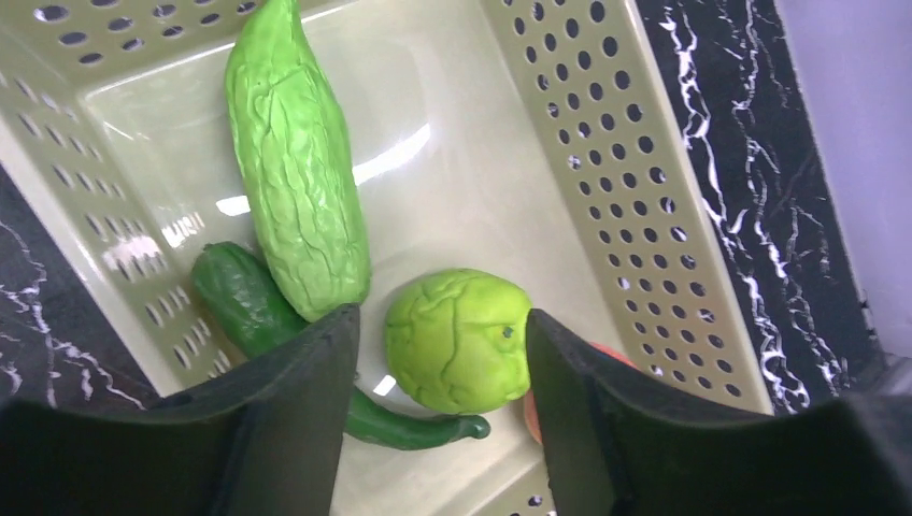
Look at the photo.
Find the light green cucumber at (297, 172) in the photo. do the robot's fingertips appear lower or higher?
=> Lower
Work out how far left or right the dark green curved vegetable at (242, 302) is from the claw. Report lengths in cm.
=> Left by 8 cm
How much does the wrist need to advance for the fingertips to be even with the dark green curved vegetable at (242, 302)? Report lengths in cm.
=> 2 cm
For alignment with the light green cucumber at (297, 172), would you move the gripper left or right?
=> Left
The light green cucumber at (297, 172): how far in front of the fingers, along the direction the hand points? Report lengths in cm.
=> 5 cm
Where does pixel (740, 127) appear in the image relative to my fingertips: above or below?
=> Above
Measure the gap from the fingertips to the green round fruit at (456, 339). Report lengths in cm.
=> 3 cm
